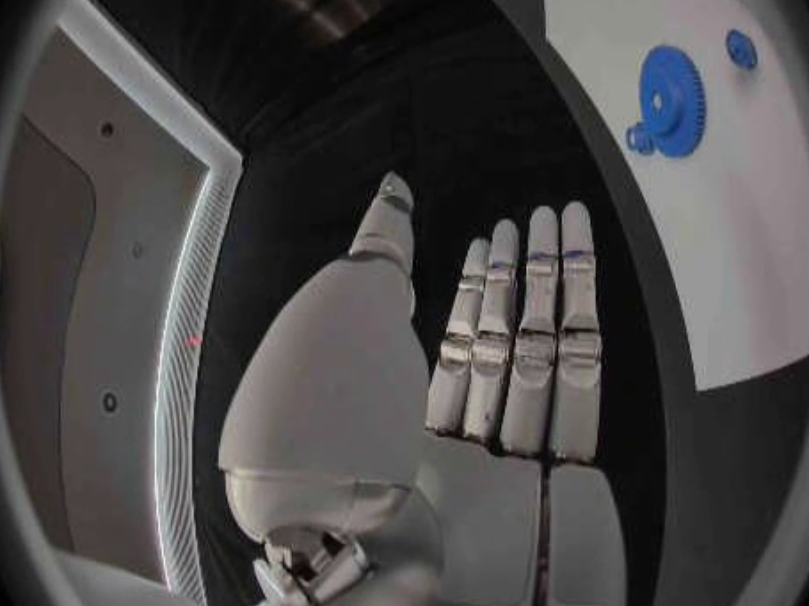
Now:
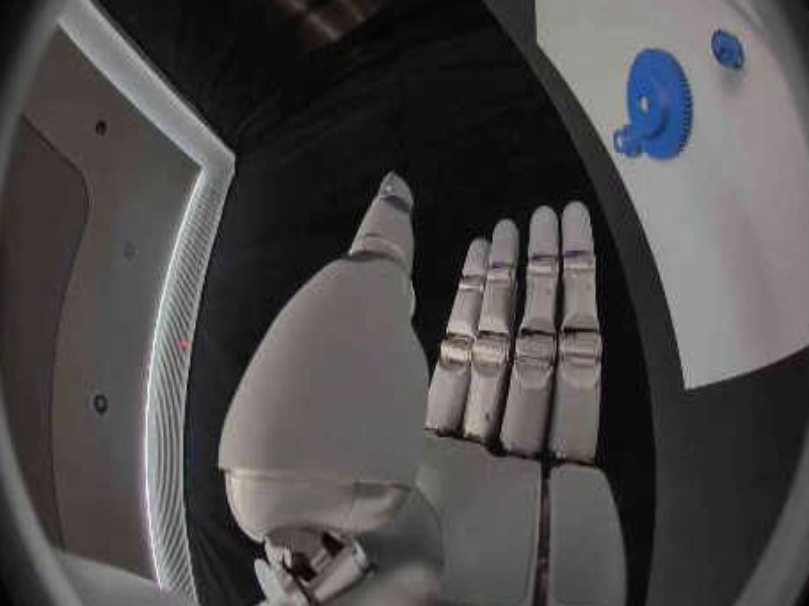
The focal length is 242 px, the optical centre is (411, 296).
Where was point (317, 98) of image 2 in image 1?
[323, 98]
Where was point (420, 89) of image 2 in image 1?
[427, 87]
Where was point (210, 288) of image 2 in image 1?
[218, 288]
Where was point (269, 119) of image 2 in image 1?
[275, 120]
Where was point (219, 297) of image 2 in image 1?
[227, 297]
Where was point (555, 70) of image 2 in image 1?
[565, 66]
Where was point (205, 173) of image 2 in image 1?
[212, 174]
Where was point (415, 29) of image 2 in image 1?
[420, 27]
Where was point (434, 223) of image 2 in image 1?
[442, 221]
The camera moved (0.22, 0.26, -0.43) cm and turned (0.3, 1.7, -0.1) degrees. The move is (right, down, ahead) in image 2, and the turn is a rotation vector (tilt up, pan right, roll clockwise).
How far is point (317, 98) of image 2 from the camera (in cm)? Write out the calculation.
Match in image 1: (323, 98)
Lens distortion: too large to triangulate
Depth ≈ 120.1 cm
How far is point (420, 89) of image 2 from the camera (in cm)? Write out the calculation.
Match in image 1: (427, 87)
Lens distortion: too large to triangulate
Depth ≈ 91.1 cm
